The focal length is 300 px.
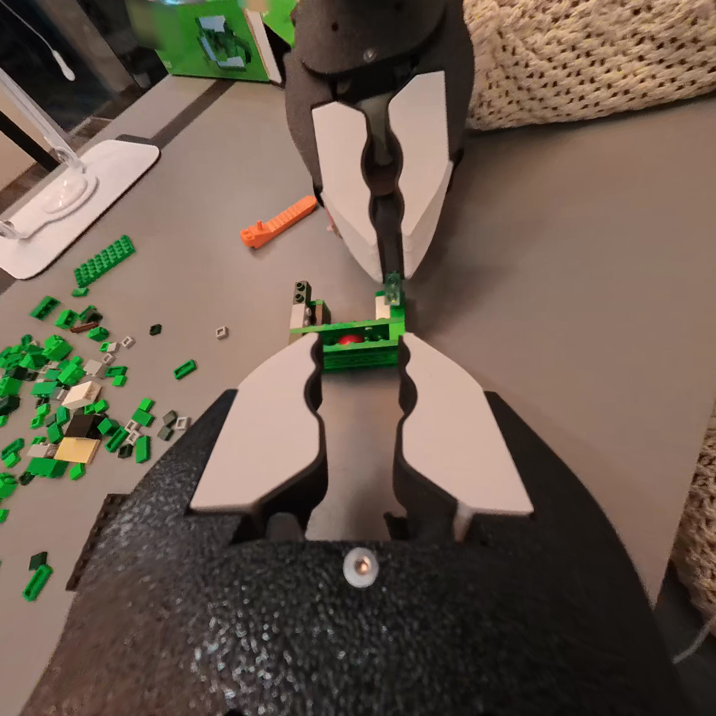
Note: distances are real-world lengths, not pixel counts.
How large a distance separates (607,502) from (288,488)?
0.14 m

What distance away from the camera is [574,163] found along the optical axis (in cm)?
21.5

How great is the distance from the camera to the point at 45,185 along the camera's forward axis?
1.409 feet

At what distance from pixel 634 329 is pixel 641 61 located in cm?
19.3

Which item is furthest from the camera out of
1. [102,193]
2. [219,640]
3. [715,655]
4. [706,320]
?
[102,193]

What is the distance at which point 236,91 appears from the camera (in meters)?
0.41

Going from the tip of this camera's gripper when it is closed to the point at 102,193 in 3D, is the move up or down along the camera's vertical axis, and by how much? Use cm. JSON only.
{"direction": "up", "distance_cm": 19.3}

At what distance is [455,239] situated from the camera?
21.1 cm

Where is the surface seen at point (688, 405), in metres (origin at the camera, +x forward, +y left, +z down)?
(0.137, -0.151, 0.021)

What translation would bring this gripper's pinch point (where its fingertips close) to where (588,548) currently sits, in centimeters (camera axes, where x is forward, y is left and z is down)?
(-8.8, -4.2, 4.4)

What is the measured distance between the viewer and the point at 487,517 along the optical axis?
61 millimetres

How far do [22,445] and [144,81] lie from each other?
3151 mm

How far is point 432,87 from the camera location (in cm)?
14.0

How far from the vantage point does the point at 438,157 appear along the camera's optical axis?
5.53 inches

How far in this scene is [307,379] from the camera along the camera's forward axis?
9.8cm

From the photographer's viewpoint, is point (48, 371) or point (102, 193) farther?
point (102, 193)

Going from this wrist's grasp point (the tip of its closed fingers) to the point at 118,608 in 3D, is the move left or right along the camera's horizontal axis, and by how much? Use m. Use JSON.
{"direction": "left", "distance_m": 0.039}

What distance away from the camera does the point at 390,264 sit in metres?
0.21

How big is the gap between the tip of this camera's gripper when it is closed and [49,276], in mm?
386

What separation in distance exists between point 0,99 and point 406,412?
4096 millimetres

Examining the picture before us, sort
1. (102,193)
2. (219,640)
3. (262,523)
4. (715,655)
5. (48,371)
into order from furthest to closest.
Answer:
(102,193) > (48,371) > (715,655) > (262,523) > (219,640)

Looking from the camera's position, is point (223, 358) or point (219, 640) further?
point (223, 358)

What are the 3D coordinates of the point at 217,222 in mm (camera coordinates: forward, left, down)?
(291, 136, -131)

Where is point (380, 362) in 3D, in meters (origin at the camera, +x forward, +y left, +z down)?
(0.173, -0.013, 0.003)

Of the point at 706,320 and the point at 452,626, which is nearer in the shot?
the point at 452,626

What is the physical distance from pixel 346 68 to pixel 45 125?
471mm

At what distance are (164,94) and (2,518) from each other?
1.956ft
